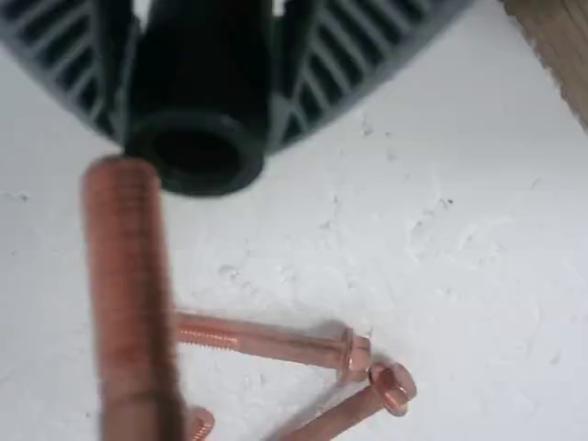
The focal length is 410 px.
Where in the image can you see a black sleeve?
(197, 118)

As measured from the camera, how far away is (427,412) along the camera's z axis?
194 millimetres

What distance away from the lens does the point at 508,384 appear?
7.61 inches

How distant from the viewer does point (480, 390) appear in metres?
0.20

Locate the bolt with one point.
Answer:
(128, 276)
